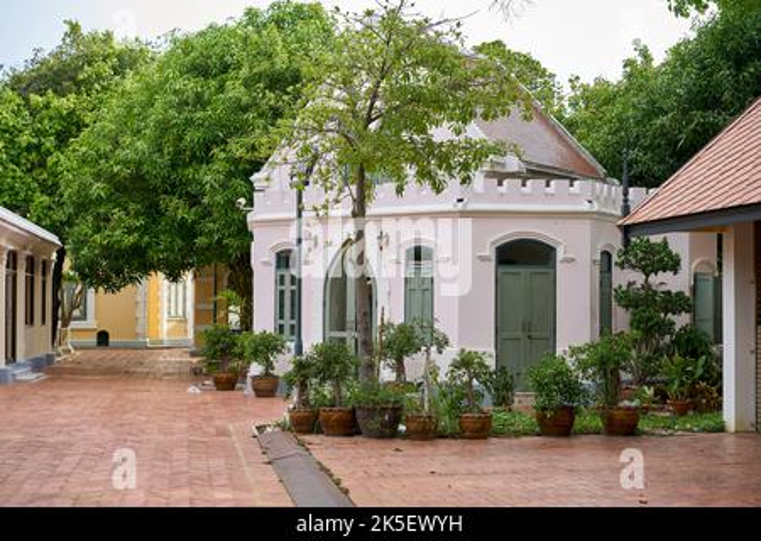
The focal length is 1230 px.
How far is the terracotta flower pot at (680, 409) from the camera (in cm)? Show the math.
Edge pixels: (670, 407), (691, 407)
True span ≈ 30.0 cm
Apparent span = 691 − 670 = 21 px
Distance from the camera = focal length × true span / apparent span = 1230 × 30.0 / 21 = 1757.1 cm
